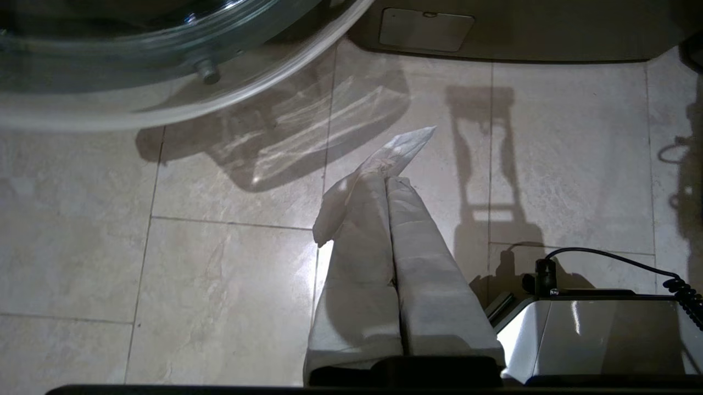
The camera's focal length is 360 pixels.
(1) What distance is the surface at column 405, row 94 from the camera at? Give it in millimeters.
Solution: 711 millimeters.
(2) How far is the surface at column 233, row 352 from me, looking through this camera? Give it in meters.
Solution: 0.627 meters.
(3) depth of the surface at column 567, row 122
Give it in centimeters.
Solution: 71.2 centimeters.
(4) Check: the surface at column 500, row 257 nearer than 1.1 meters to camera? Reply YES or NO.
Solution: YES.
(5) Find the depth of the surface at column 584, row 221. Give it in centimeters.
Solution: 68.2 centimeters.
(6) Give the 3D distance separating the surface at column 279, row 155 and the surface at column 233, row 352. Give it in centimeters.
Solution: 36.7 centimeters.
